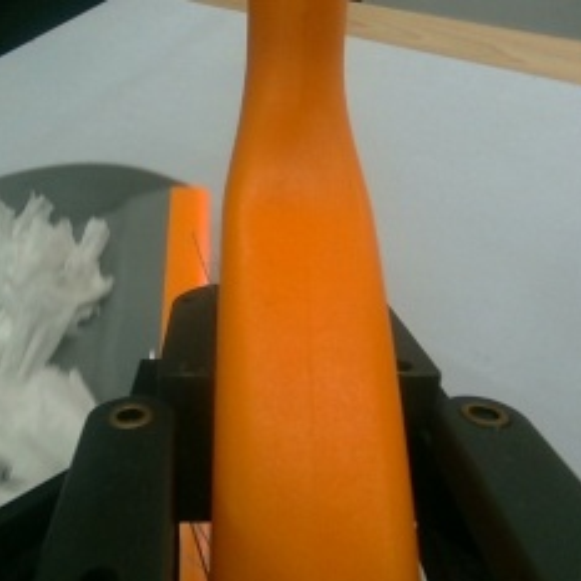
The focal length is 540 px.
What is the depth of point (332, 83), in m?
0.09
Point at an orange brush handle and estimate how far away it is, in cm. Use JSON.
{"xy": [312, 514], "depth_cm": 6.4}
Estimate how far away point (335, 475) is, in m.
0.07
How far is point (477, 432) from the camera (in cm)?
6.9
